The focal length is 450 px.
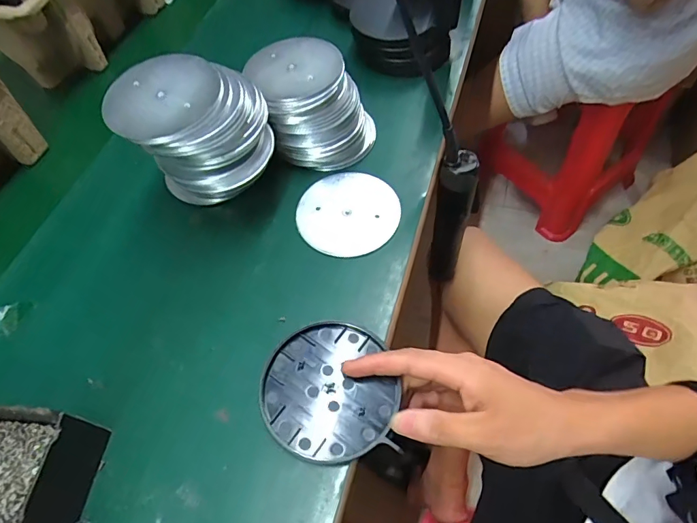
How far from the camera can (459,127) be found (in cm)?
112.8

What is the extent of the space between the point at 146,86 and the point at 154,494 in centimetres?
30.5

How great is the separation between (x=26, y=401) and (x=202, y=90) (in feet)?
0.89

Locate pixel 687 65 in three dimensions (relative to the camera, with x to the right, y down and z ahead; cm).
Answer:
(59.3, -34.2, 78.6)

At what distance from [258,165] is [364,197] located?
3.92 inches

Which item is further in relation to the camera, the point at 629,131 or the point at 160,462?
the point at 629,131

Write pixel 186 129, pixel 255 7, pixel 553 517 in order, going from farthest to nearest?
pixel 255 7, pixel 553 517, pixel 186 129

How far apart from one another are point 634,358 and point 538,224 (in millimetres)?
756

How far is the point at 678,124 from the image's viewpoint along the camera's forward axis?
3.846 feet

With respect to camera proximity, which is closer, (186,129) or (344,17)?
(186,129)

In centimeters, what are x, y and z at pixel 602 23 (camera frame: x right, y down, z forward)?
(44.2, -41.4, 78.4)

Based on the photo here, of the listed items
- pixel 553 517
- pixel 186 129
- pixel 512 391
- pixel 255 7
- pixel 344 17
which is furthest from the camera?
pixel 255 7

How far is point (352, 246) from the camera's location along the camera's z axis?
0.39 meters

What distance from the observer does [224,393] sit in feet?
1.09

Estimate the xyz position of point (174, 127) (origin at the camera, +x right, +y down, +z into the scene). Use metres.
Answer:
(-0.132, -0.102, 0.342)

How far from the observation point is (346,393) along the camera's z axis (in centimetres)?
32.5

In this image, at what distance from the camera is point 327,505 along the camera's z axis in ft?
0.96

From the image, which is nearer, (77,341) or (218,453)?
(218,453)

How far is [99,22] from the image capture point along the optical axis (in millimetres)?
559

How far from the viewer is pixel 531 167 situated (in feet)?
3.68

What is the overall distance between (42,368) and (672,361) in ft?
2.75

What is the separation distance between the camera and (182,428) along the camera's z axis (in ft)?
1.06

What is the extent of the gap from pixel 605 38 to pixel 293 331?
795 mm
